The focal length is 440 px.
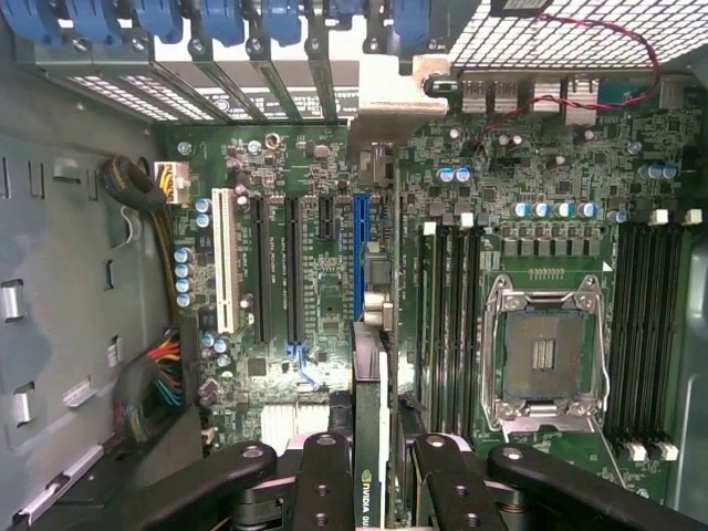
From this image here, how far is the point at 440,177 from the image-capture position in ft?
0.84

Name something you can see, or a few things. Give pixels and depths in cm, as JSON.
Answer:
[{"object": "gpu", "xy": [373, 387], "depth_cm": 13.2}, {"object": "open CPU socket", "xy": [548, 354], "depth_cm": 27.6}, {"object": "motherboard", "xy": [278, 166], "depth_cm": 26.2}]

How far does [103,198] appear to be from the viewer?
20.7 cm

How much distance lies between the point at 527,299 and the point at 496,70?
13.5cm

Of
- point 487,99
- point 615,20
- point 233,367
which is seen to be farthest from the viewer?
point 233,367

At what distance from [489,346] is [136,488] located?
8.10 inches

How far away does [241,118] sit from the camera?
24.9 cm

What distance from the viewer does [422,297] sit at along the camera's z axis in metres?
0.27

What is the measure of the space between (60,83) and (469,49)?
170mm

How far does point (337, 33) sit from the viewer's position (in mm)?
150

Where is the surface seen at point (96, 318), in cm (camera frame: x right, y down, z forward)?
(-12.0, 2.2, 20.2)

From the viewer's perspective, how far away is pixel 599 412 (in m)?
0.28

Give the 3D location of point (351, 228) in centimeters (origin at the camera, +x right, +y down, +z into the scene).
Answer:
(-0.1, -2.6, 26.7)

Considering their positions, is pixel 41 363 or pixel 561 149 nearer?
pixel 41 363

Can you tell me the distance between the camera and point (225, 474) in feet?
0.30

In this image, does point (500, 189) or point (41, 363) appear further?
point (500, 189)

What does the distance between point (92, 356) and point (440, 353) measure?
7.52 inches

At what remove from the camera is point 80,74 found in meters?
0.16
